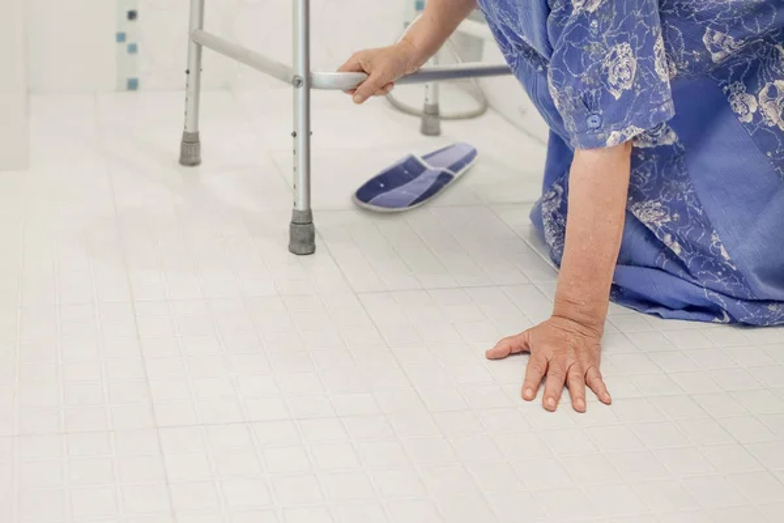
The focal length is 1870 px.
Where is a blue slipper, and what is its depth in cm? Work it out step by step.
Position in the image: (416, 179)
Endpoints: (357, 204), (476, 152)
Apparent size = √((476 - 357)² + (204 - 152)²) = 130 px
Actual size ≈ 23.0 cm
Depth = focal length × actual size / apparent size = 1870 × 23.0 / 130 = 330.8 cm
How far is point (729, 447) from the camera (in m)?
2.457
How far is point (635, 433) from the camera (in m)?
2.478
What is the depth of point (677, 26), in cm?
264.2
